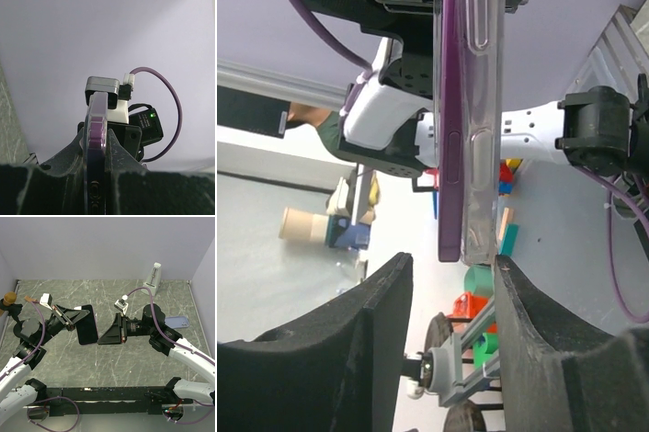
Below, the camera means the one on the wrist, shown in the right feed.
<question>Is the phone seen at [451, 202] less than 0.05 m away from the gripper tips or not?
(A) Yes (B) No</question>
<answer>A</answer>
